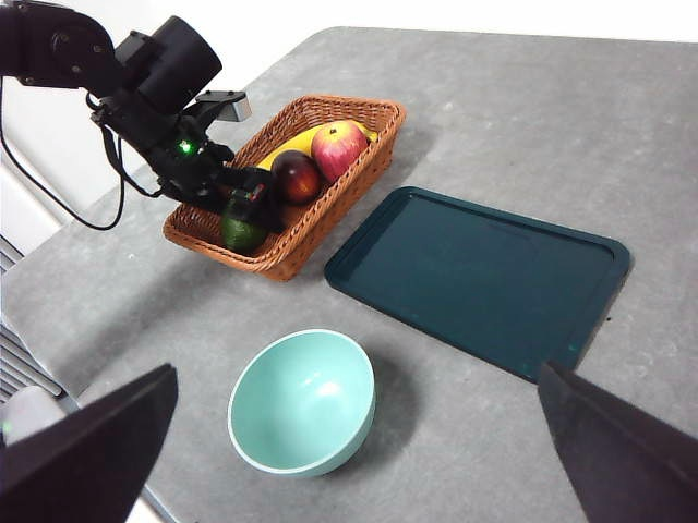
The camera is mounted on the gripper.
Along the gripper's forward direction, how far do the fingertips have left to the dark green tray at 515,289? Reply in plain English.
About 31 cm along the axis.

From the wrist camera, does the dark green tray at 515,289 show up left or right of the gripper? Reply in plain English.
The answer is right.

